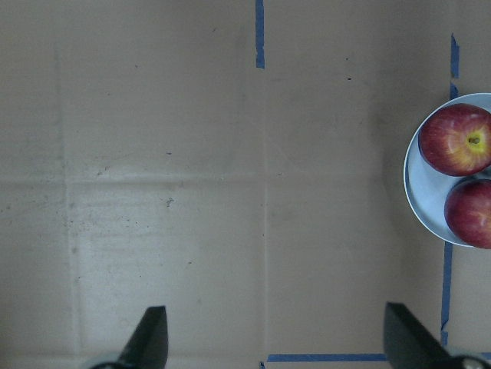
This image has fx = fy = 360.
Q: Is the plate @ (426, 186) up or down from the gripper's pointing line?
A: Up
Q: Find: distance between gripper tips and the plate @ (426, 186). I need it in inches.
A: 13.5 in
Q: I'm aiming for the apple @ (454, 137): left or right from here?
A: Right
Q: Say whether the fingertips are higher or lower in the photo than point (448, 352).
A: Higher
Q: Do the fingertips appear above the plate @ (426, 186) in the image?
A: No
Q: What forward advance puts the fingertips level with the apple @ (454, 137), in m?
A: 0.214 m
